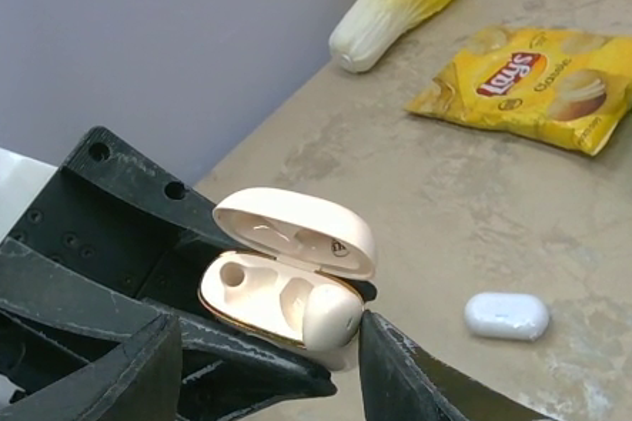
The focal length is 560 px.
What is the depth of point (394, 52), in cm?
78.7
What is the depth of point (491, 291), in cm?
50.8
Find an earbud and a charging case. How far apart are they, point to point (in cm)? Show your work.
Earbud: at (333, 316), depth ≈ 14.5 cm
Charging case: at (307, 244), depth ≈ 16.3 cm
Offset across the image ≈ 1.9 cm
Depth offset = 16.3 - 14.5 = 1.8 cm
Distance = sqrt(offset across the image^2 + depth offset^2) = sqrt(1.9^2 + 1.8^2) = 2.6 cm
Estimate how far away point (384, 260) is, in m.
0.582
